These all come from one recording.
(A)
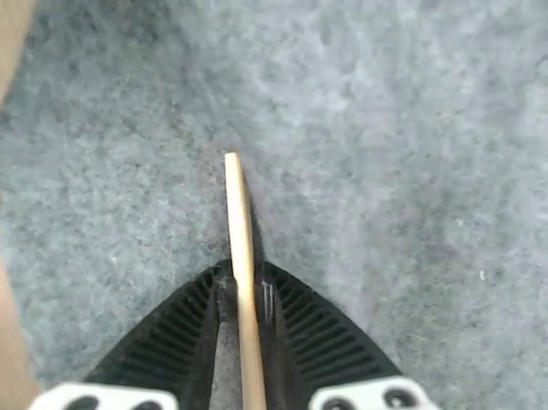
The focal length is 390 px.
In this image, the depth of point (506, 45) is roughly 0.12 meters.
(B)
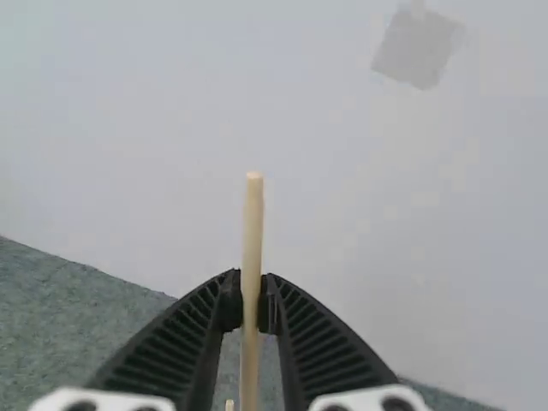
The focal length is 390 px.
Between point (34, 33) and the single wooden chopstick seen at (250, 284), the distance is 0.43 meters.
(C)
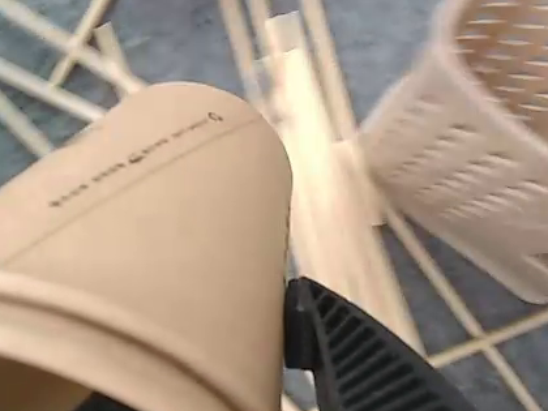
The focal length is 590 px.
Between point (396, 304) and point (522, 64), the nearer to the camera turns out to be point (522, 64).
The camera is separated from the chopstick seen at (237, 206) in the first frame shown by 0.12 meters.
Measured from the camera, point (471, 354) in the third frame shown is 0.31 meters away.
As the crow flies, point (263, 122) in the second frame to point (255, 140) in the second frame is 0.02 meters.
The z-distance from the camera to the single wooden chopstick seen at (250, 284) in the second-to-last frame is 0.12 meters.
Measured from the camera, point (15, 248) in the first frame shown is 0.12 meters away.
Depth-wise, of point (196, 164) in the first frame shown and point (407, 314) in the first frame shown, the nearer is point (196, 164) in the first frame shown.
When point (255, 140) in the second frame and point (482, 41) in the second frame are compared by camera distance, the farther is point (255, 140) in the second frame.
